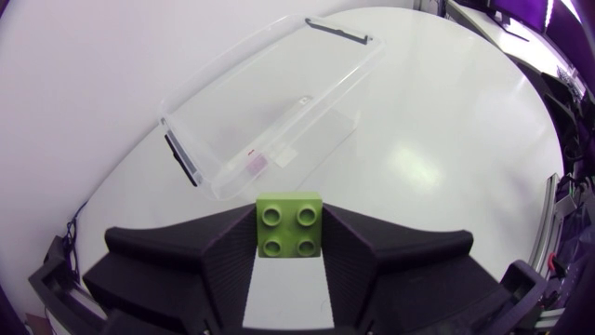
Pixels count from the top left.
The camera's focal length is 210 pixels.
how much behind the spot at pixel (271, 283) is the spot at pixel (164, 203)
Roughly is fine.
104 mm.
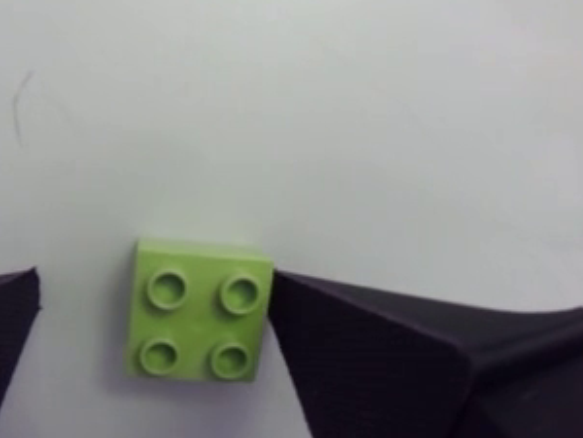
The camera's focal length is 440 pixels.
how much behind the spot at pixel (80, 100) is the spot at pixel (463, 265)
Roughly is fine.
42 mm.
